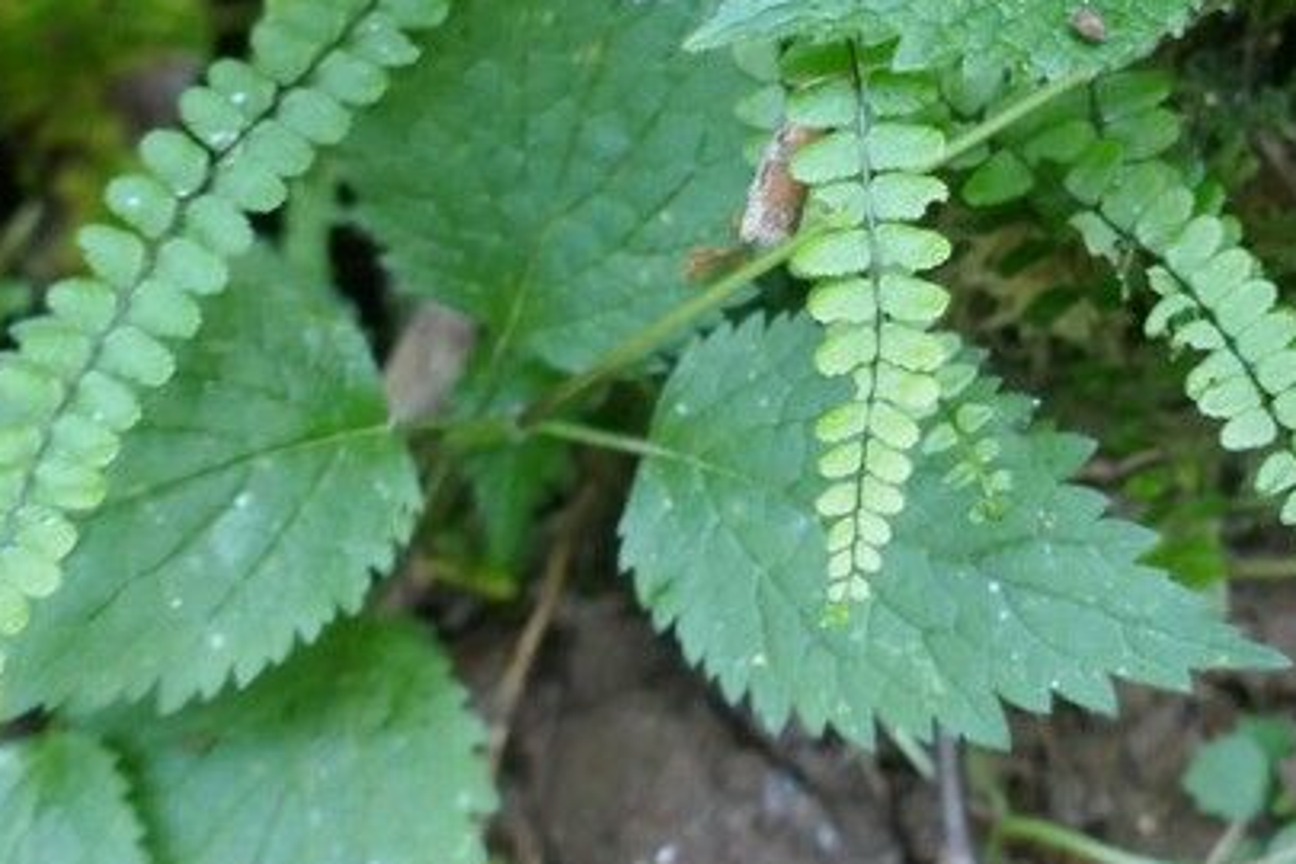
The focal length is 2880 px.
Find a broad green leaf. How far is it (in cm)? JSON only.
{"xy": [929, 587], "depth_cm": 24.7}
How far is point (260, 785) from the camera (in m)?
0.271
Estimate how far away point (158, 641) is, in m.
0.259
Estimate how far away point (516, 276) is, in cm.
27.8
